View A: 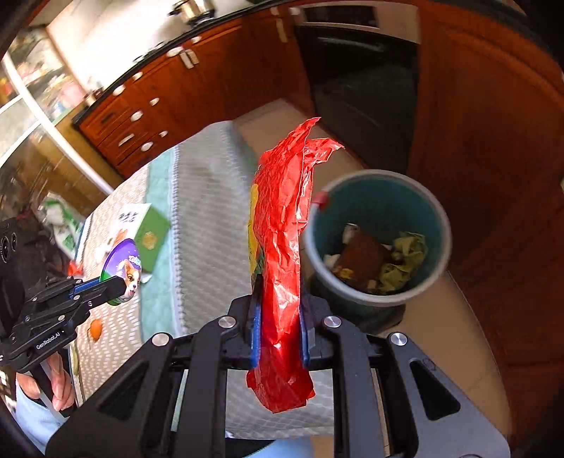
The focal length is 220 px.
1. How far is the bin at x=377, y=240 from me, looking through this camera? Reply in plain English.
Its depth is about 41.7 centimetres.
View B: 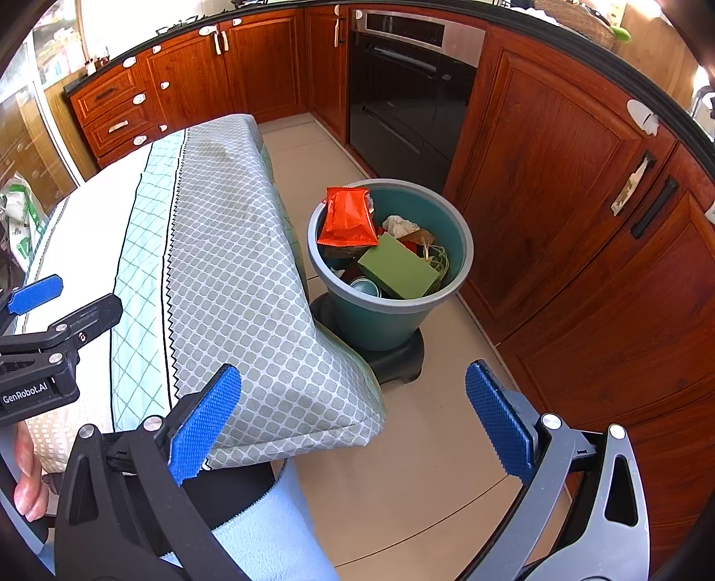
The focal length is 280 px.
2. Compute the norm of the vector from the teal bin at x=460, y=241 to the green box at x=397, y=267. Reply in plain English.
The distance is about 11.4 centimetres.
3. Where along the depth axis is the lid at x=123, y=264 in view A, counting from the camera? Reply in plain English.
About 15.7 centimetres from the camera.
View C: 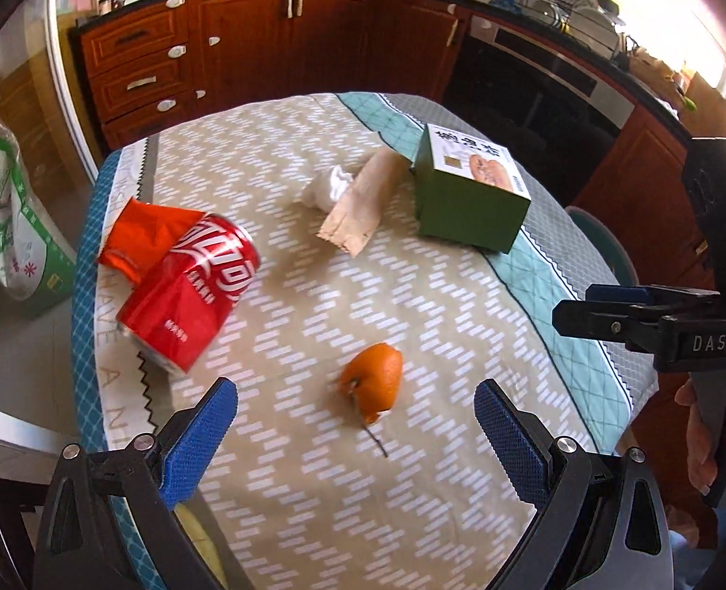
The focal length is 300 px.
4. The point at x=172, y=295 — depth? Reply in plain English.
I'd say 13.3 centimetres.
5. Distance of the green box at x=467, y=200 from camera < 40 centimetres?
yes
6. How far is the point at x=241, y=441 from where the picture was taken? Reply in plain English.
The depth is 14.7 centimetres.
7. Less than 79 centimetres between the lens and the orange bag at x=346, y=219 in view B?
yes
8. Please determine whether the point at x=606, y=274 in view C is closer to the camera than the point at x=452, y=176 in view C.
no
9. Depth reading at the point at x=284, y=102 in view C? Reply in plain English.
I'd estimate 34.9 centimetres.
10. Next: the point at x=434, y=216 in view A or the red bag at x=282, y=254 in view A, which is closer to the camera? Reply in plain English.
The nearer one is the red bag at x=282, y=254 in view A.
